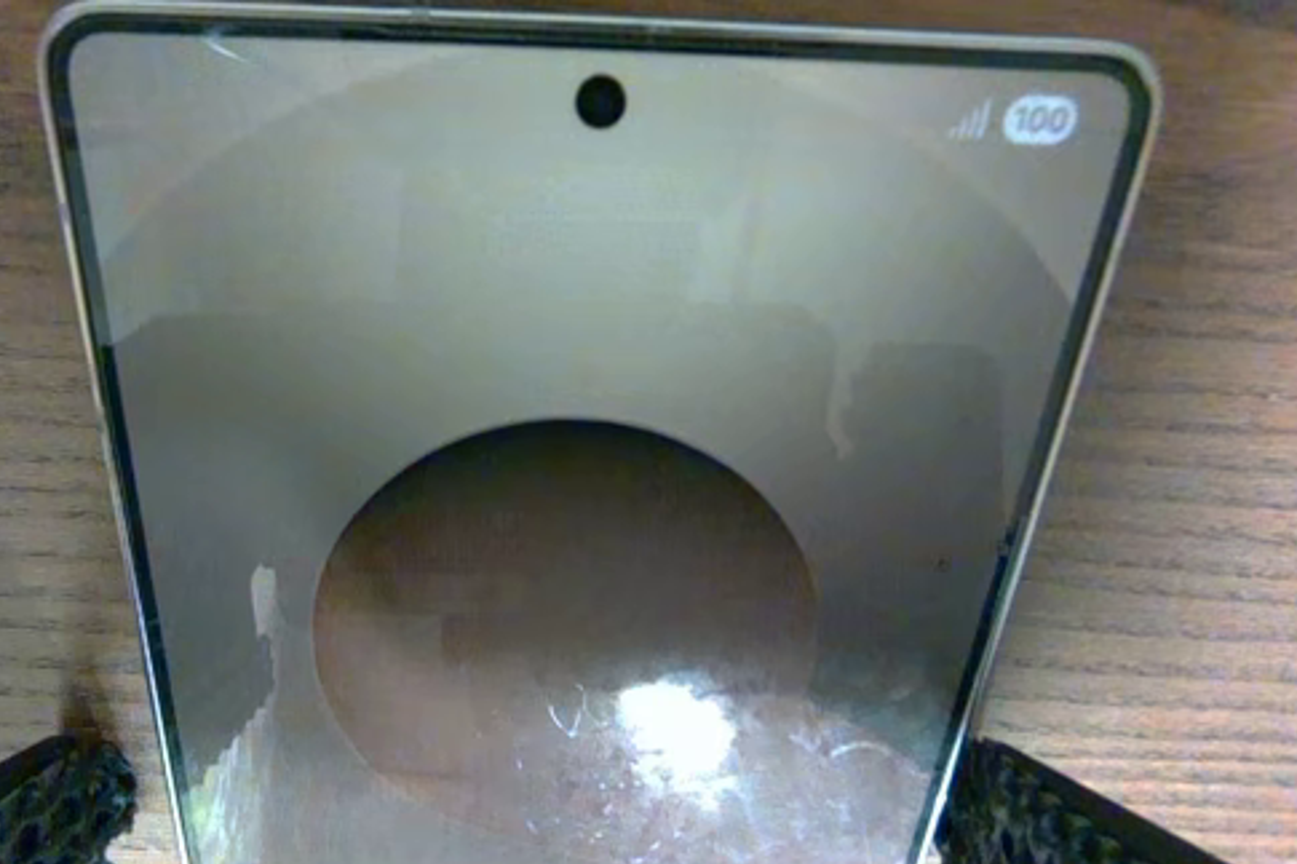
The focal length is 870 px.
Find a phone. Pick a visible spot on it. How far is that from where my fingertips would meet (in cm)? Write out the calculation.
Where the fingertips would meet: pixel (522, 789), depth ≈ 9.5 cm
Phone: pixel (592, 303), depth ≈ 6.9 cm
Ahead = object depth − fingertip depth = 6.9 − 9.5 = -2.6 cm
Right of the fingertips ≈ 0.6 cm
Down from the fingertips ≈ -4.8 cm
Total distance = √(ahead² + right² + down²) = √((-2.6)² + 0.6² + (-4.8)²) = 5.5 cm
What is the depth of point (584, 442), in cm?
7.4
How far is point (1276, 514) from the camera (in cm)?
8.7
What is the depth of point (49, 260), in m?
0.07
